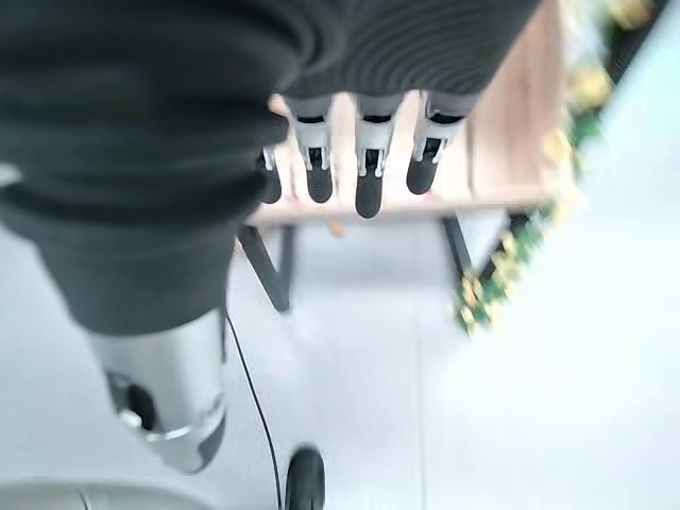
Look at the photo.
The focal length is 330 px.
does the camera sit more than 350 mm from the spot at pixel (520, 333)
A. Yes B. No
A. Yes
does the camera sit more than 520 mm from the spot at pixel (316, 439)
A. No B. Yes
B. Yes
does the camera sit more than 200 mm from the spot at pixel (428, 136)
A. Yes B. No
B. No
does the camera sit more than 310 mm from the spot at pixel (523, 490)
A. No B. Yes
B. Yes
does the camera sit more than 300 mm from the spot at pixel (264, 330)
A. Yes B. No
A. Yes
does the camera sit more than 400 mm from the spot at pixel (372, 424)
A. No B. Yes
B. Yes
